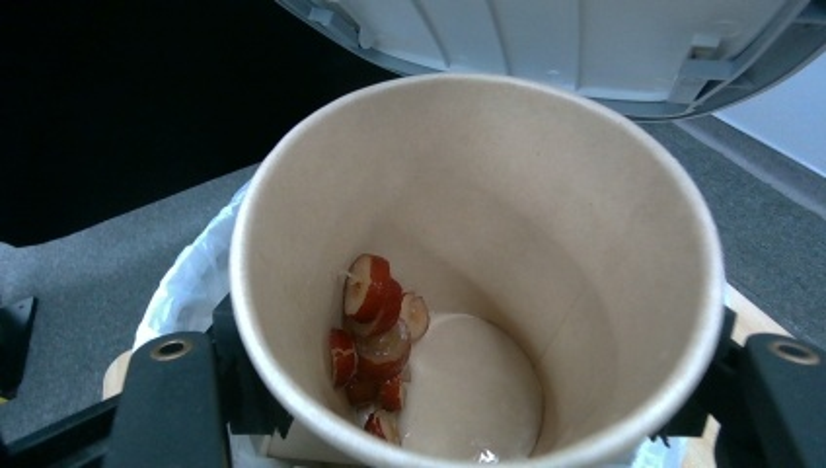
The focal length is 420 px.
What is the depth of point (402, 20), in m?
0.19
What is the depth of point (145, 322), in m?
0.16
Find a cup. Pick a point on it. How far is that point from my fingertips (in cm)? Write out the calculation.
Where the fingertips would meet: pixel (445, 258), depth ≈ 11.2 cm
Cup: pixel (478, 176), depth ≈ 12.4 cm
Ahead = object depth - fingertip depth = 12.4 - 11.2 = 1.2 cm
Right of the fingertips ≈ 1.1 cm
Down from the fingertips ≈ -2.3 cm
Straight-line distance = √(ahead² + right² + down²) = √(1.2² + 1.1² + (-2.3)²) = 2.8 cm
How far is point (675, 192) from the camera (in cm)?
7.7
